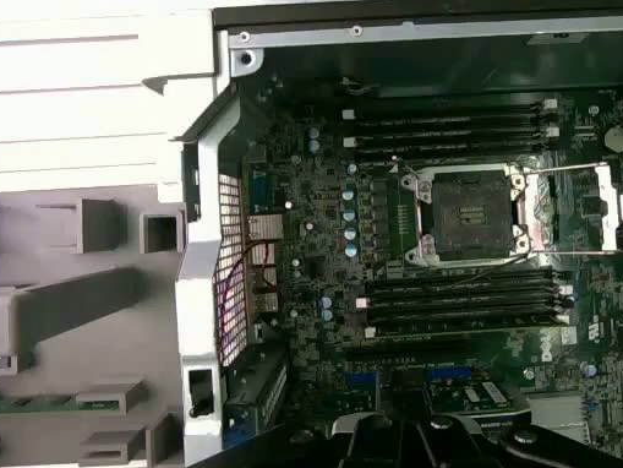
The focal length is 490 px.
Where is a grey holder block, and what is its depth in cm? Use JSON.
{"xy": [108, 449], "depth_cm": 34.5}
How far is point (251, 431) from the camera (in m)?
0.247
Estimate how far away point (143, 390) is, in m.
0.370
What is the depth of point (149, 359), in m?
0.371
